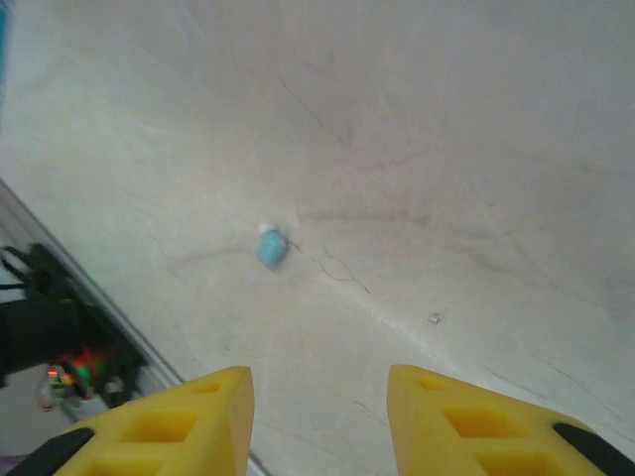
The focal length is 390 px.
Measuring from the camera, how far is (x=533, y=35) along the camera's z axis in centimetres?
16.3

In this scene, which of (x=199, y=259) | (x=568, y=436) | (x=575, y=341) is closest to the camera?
(x=568, y=436)

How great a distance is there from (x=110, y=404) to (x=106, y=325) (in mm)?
69

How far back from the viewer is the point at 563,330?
16.6cm

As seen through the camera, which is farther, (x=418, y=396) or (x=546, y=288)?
(x=546, y=288)

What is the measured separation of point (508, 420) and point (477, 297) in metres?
0.13

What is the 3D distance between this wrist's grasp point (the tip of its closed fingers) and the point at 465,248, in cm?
12.0

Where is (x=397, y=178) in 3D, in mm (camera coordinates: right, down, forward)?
(43, -31, 200)

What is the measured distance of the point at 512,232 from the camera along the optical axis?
174 mm

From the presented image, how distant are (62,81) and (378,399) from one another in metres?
0.39

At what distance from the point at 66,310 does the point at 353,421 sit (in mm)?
282

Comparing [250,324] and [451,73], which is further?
[250,324]

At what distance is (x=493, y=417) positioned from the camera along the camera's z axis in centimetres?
6.9

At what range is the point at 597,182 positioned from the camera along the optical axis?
0.15 metres

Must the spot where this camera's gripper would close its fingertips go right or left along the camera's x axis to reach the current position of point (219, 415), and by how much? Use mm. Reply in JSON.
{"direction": "left", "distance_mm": 18}

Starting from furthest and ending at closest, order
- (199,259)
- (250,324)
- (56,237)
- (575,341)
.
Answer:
(56,237) > (199,259) > (250,324) > (575,341)

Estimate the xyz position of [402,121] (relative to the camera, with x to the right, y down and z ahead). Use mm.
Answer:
(45, -59, 195)

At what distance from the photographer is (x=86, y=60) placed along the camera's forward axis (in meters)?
0.34

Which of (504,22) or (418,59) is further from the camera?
(418,59)

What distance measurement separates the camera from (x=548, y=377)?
0.560 ft

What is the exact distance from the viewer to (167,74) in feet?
0.94

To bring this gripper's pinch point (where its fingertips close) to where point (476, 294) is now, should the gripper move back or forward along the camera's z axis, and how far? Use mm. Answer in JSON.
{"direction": "forward", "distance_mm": 91}

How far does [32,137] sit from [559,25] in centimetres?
46.6

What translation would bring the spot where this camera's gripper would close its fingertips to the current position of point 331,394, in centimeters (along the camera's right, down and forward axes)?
(1.0, 5.8, 14.0)

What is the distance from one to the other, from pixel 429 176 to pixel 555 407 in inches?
4.66

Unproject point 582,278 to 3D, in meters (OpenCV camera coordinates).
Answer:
(0.112, 0.016, 0.161)

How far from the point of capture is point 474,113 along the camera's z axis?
6.98 inches
